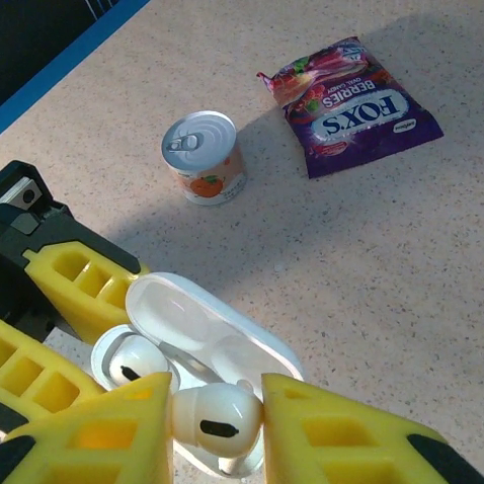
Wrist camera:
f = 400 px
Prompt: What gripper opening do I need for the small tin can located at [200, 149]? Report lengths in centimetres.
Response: Around 6.5 cm, I'd say.

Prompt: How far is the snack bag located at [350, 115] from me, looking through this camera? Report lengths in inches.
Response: Maybe 15.1 in.

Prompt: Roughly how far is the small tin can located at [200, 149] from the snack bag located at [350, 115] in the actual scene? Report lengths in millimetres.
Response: Approximately 150 mm.

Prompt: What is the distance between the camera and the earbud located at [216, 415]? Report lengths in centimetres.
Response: 8.0 cm from the camera.

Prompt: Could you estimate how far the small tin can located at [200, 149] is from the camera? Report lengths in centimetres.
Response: 37.7 cm, roughly.

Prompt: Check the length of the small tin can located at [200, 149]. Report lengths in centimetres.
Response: It's about 9.3 cm long.

